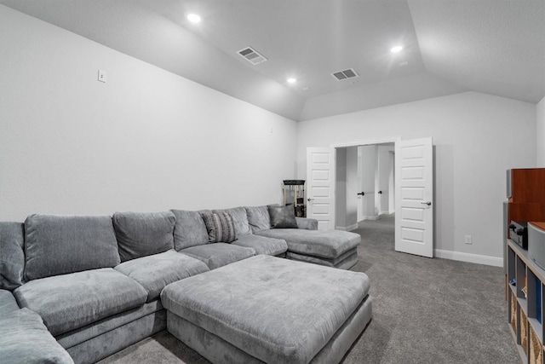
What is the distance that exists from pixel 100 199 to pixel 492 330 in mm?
4002

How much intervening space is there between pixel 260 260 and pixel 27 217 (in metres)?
2.09

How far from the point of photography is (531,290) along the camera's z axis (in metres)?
1.54

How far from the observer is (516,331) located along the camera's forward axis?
1.87 metres

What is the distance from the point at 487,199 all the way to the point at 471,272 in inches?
48.4

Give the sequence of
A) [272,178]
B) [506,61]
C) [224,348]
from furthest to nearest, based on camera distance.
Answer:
1. [272,178]
2. [506,61]
3. [224,348]

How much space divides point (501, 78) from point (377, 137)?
2.11 metres

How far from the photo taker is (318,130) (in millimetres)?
5867

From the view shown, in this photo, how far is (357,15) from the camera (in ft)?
8.67

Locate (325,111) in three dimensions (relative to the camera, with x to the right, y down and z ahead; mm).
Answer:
(1202, -1596, 5559)

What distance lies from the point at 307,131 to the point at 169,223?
4.12 meters

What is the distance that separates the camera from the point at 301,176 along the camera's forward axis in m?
6.05

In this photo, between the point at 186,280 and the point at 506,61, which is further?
the point at 506,61

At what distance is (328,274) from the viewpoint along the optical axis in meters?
2.13

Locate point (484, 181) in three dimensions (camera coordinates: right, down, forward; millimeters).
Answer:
(3395, -14, 3949)

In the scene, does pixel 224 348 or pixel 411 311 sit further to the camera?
pixel 411 311

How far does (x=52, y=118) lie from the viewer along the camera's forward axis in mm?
2463

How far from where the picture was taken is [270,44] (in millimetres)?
3275

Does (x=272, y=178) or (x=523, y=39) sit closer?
(x=523, y=39)

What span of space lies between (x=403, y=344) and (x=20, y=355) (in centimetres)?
228

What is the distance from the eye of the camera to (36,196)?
7.75 feet

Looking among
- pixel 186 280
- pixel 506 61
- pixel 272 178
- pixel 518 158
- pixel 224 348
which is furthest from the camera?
pixel 272 178

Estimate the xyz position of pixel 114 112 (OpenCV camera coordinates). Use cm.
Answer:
(-186, -82, 290)
